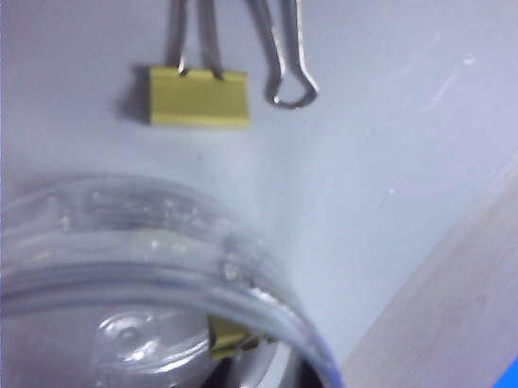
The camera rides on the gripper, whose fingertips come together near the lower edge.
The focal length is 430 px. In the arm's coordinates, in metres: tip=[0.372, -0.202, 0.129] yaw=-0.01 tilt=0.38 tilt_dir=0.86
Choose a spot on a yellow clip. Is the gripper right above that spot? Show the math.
Yellow clip: pixel (229, 334)
Spot straight below the gripper: (246, 286)
Gap right in the image ≈ -0.006 m
Gap up in the image ≈ -0.014 m
Image right, in the arm's axes = (cos(yaw), sin(yaw)) = (cos(-0.01), sin(-0.01)) = (1.000, -0.010)
Image up, in the arm's axes = (-sin(yaw), cos(yaw)) = (0.010, 1.000)
Move = gap right * image right + gap up * image up = -0.006 * (1.000, -0.010) + (-0.014) * (0.010, 1.000) = (-0.006, -0.014) m
Target = tip + move = (0.372, -0.202) + (-0.006, -0.014) = (0.366, -0.216) m
Distance to move = sqrt((-0.006)^2 + (-0.014)^2) = 0.015 m
Lined up (within 0.02 m)? 0.015 < 0.02, so yes
